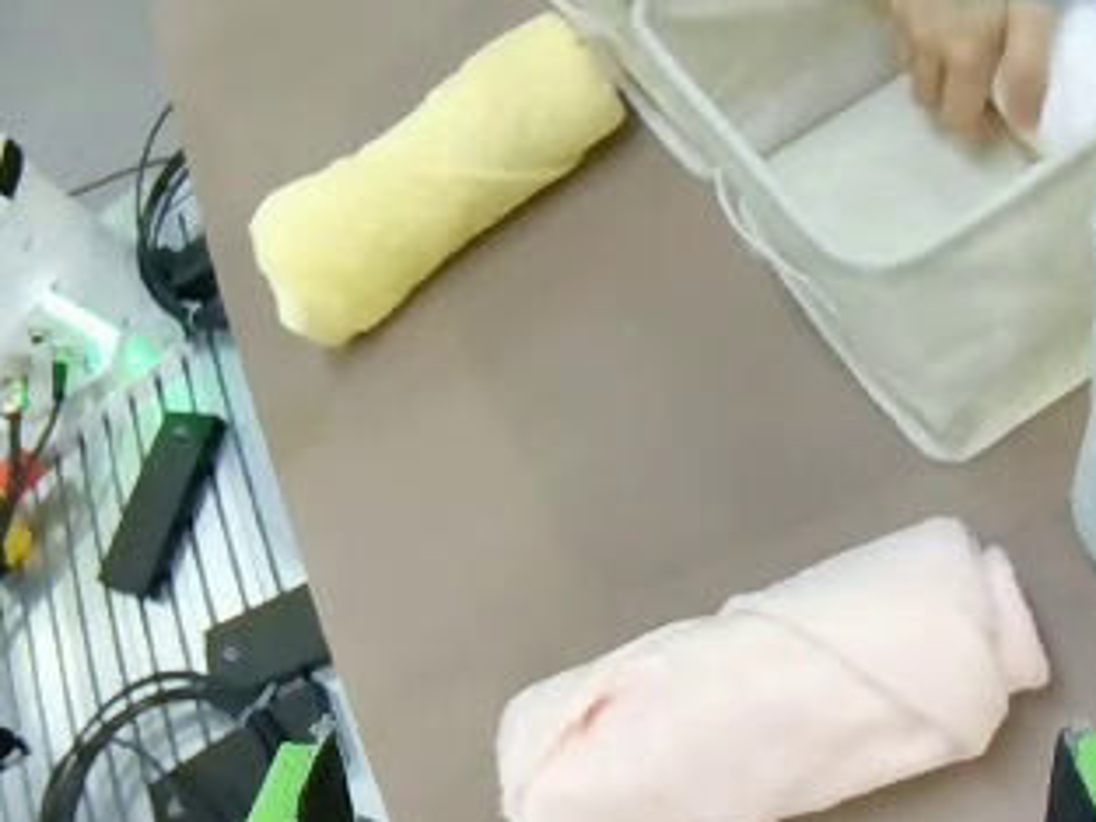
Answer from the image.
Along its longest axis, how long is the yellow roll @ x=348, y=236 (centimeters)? About 21.8cm.
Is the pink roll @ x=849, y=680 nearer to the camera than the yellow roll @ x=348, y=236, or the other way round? Looks like the pink roll.
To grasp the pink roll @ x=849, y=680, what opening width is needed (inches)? Just about 3.3in.
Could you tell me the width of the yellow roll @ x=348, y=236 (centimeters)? Close to 7.4cm.
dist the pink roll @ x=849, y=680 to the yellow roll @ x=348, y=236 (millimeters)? About 383mm, straight-line.
